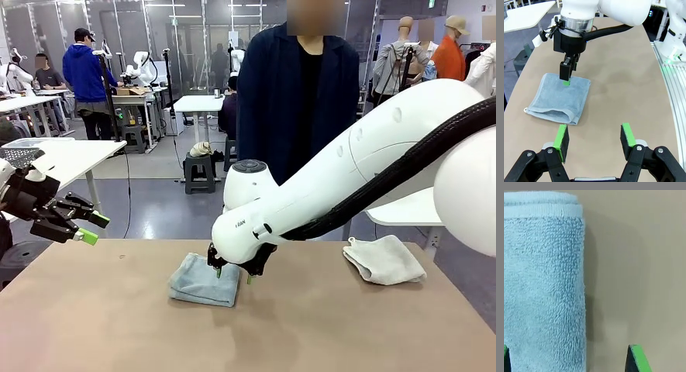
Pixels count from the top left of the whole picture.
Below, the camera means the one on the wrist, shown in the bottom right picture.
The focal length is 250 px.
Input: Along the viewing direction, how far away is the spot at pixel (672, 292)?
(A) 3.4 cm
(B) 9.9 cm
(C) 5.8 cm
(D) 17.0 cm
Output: D
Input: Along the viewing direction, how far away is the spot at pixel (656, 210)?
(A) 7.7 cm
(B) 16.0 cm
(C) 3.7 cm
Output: B
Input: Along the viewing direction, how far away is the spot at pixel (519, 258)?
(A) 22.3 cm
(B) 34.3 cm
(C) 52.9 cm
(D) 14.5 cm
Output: D
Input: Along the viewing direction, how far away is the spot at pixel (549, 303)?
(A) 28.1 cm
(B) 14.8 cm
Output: B
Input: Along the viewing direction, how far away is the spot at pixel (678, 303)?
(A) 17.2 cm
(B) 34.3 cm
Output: A
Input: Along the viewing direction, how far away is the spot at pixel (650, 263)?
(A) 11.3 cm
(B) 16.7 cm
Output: B
